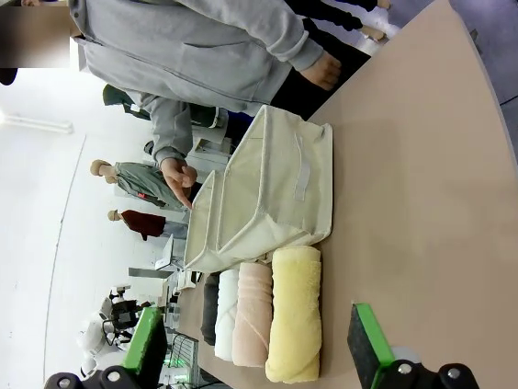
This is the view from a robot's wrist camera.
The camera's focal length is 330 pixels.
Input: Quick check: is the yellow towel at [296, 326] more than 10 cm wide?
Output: Nope.
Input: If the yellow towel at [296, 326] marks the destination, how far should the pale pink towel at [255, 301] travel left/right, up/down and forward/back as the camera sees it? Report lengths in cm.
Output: right by 6.4 / down by 0.1 / back by 17.5
